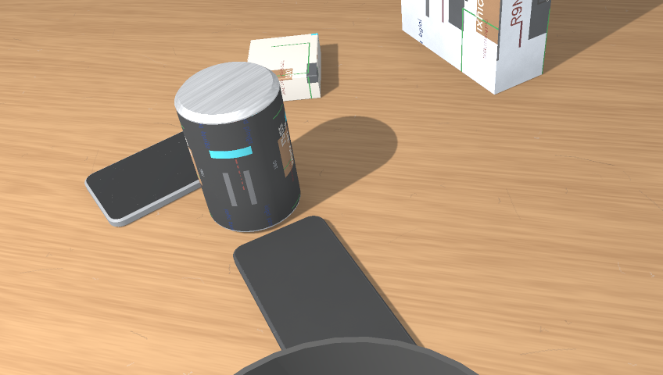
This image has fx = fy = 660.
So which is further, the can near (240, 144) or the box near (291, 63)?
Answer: the box
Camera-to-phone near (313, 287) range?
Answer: 44.3 centimeters
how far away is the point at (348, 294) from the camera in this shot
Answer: 43.5 centimeters
